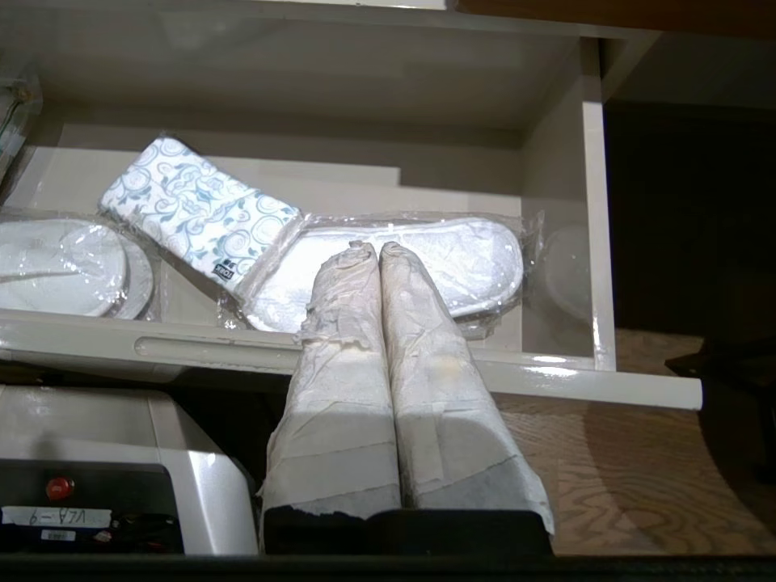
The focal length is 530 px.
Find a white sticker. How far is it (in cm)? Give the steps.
Location: (22, 516)
Endpoints: (2, 515), (110, 519)
Size in the image = sqrt((110 - 2)^2 + (519 - 515)^2) = 108 px
Actual size ≈ 12.7 cm
Distance = focal length * actual size / size in the image = 530 * 12.7 / 108 = 62.3 cm
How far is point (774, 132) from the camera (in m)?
1.027
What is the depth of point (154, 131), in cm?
57.1
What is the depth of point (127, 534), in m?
0.602
